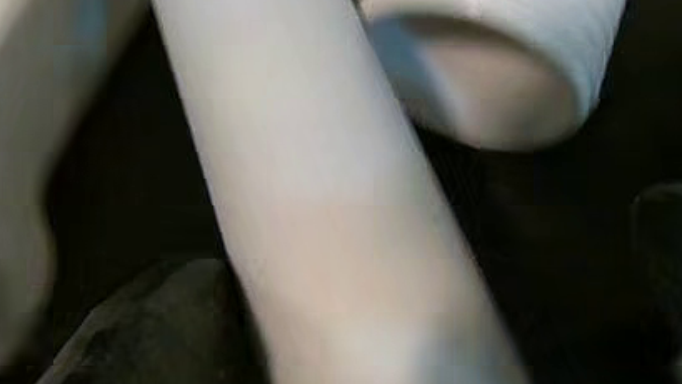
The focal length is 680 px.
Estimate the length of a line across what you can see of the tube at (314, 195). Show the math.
Physical size ≈ 3.1 cm
Edge pixels: (223, 239), (418, 147)
Apparent size = √((418 - 223)² + (239 - 147)²) = 216 px
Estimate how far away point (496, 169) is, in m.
0.125
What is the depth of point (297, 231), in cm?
8.8
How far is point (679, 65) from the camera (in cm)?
12.8
